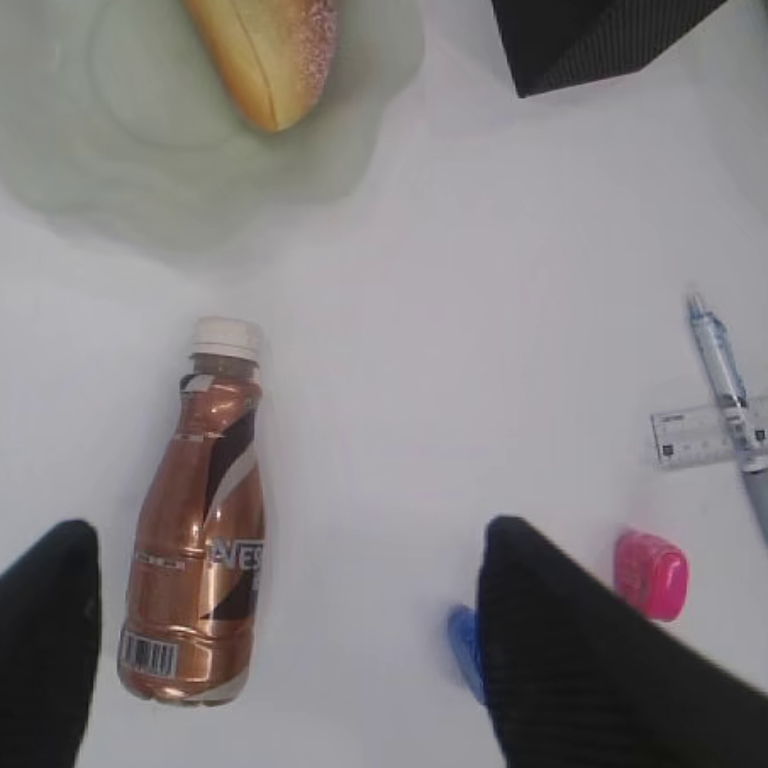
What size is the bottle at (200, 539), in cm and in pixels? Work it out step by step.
Real span ≈ 16.1 cm
Endpoints: (177, 702), (233, 322)
Apparent span = √((233 - 177)² + (702 - 322)²) = 384 px
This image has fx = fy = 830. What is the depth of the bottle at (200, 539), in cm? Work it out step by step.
Distance = focal length · real span / apparent span = 830 · 16.1 / 384 = 34.8 cm
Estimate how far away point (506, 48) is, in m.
0.44
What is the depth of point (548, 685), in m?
0.09
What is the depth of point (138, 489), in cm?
40.3
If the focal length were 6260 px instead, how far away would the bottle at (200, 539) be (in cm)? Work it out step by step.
Distance = focal length · real span / apparent span = 6260 · 16.1 / 384 = 262.5 cm
